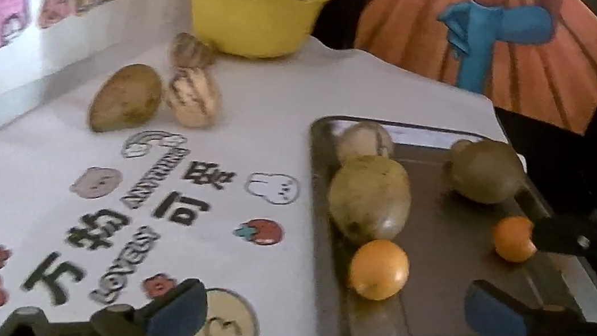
<question>If the two objects were actually the same size, which would look bigger in the image, the yellow fruit seen at (377, 273) or the orange dress seen at (554, 81)?</question>
<answer>the yellow fruit</answer>
<question>Would the orange dress seen at (554, 81) need a longer hook than the yellow fruit seen at (377, 273) to pull it in to the camera?</question>
<answer>yes</answer>
<question>If a person described the yellow fruit seen at (377, 273) as being to the left of the orange dress seen at (554, 81) here, did they get it right?</question>
<answer>yes</answer>
<question>In a left-right flipped copy of this picture, which side would the yellow fruit seen at (377, 273) be on relative to the orange dress seen at (554, 81), left or right?</question>
<answer>right</answer>
